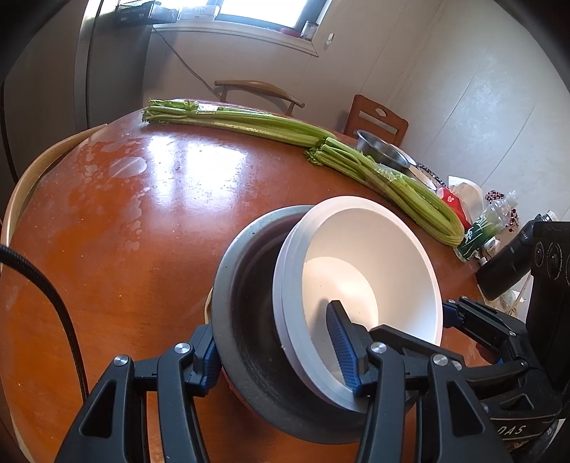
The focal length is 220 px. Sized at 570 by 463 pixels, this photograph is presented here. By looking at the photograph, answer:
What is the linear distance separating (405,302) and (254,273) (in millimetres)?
98

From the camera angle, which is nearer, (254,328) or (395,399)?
(395,399)

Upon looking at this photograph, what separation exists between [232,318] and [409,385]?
0.07m

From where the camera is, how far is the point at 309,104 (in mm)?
1093

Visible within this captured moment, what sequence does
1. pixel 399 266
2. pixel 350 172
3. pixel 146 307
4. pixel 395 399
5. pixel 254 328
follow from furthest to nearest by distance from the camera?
pixel 350 172, pixel 146 307, pixel 399 266, pixel 254 328, pixel 395 399

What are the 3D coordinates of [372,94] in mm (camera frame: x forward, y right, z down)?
(1067, 578, -996)

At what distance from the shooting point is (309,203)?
1.032ft

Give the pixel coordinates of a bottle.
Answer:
(488, 228)

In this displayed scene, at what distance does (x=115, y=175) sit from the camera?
0.22 meters

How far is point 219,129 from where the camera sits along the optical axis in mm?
378

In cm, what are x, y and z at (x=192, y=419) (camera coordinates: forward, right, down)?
(4.5, -2.6, 5.0)

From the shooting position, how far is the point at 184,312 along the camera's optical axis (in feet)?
0.54

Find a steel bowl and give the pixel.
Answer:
(385, 150)

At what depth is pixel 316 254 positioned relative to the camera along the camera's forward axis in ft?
0.44

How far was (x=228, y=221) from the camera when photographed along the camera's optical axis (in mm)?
242

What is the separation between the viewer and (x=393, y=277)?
0.13m

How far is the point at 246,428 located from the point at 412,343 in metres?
0.13

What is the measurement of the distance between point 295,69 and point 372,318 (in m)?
1.29

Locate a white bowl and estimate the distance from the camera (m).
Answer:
(371, 264), 0.137 m

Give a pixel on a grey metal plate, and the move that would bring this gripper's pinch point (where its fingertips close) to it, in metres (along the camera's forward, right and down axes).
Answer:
(249, 313), offset (-0.032, -0.015, -0.004)

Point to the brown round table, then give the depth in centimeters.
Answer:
[125,214], 19.7 centimeters

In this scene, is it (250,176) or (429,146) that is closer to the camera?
(250,176)
